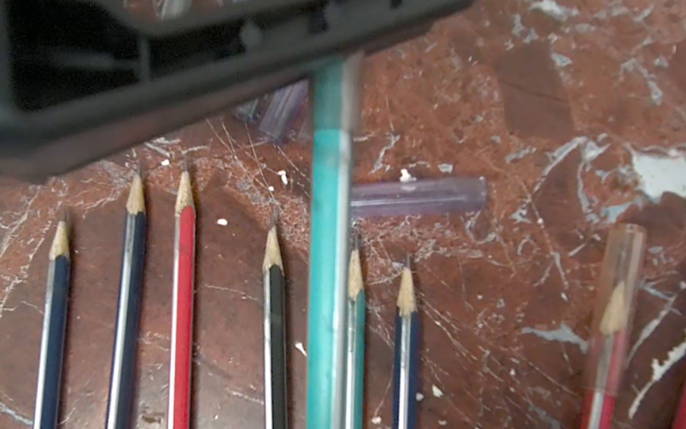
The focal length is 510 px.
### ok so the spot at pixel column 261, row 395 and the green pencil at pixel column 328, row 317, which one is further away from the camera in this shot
spot at pixel column 261, row 395

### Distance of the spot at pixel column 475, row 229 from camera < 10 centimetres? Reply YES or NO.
NO.

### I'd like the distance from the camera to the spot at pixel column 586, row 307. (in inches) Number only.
6.2

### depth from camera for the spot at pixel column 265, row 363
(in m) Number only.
0.158

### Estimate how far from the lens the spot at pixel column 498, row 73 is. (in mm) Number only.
177

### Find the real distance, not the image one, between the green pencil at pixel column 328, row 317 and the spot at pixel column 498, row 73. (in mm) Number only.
122

